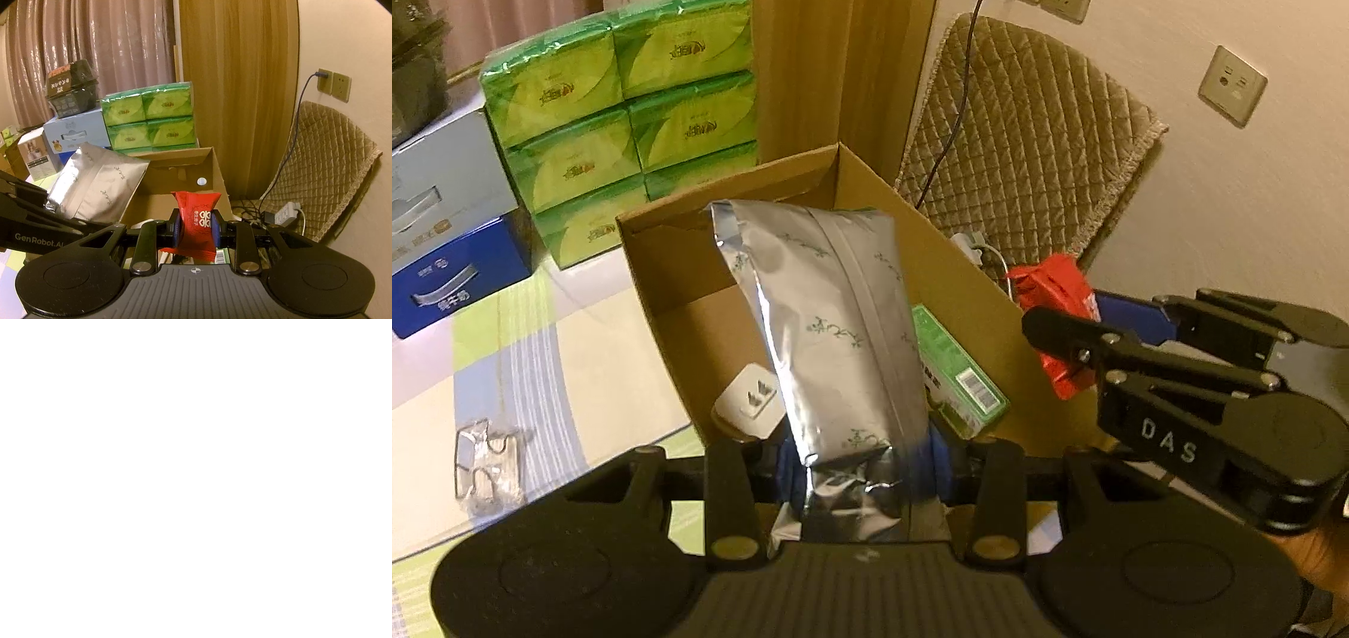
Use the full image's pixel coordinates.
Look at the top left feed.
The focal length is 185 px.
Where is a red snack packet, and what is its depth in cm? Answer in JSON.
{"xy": [197, 221], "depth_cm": 13.4}
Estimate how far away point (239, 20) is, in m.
0.514
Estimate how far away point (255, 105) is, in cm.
72.7
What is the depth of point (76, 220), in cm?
12.2
